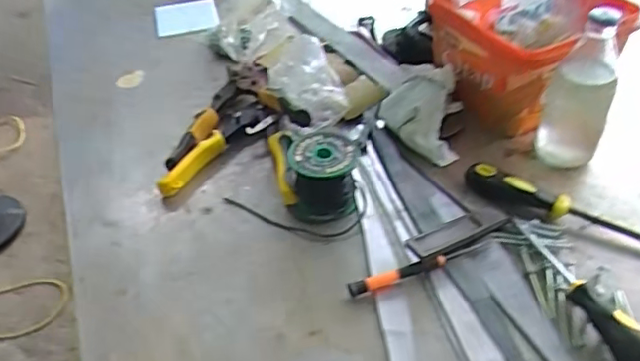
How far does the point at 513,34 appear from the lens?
72.3cm

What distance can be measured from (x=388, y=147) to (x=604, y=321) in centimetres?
30.1

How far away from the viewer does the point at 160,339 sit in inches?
20.45

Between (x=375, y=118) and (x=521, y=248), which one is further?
(x=375, y=118)

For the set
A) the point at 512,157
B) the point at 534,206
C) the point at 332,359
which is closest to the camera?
the point at 332,359

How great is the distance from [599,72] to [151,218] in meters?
0.49

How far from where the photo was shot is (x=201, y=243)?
0.60 meters

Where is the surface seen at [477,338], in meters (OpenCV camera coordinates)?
(0.135, 0.136, 0.498)

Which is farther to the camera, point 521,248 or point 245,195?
point 245,195

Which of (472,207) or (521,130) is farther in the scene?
(521,130)

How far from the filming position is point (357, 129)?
721mm

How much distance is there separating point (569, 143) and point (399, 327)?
0.983 feet

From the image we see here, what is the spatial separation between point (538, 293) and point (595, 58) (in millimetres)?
241

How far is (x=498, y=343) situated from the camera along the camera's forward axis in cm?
49.3

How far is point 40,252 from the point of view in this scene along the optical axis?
5.199 ft

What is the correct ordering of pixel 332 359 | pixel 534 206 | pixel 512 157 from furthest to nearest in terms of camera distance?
pixel 512 157 > pixel 534 206 > pixel 332 359

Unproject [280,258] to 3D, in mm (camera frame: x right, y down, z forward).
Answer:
(-39, 78, 581)

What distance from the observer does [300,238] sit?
59.9 centimetres

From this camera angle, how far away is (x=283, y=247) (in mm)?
593

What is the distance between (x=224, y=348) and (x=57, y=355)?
1.05m

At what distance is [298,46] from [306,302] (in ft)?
1.18

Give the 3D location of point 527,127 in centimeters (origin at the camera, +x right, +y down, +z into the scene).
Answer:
(24.5, -6.3, 68.5)

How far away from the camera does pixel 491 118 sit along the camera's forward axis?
0.69 meters
